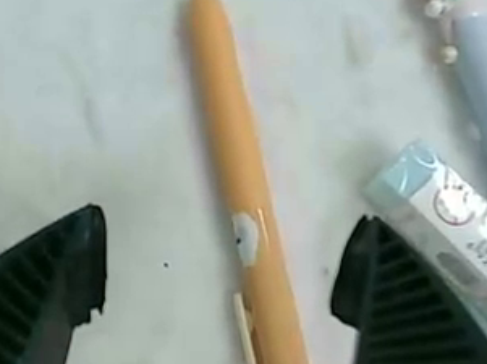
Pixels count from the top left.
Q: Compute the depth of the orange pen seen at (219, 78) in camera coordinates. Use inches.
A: Approximately 8.0 inches.
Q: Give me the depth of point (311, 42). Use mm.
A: Approximately 217 millimetres.
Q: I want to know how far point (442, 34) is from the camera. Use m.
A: Approximately 0.221 metres.
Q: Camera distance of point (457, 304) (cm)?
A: Approximately 11.3 centimetres.
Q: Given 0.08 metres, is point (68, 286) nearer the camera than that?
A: Nope.
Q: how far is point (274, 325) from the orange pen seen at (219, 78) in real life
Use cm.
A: Approximately 6.8 centimetres.
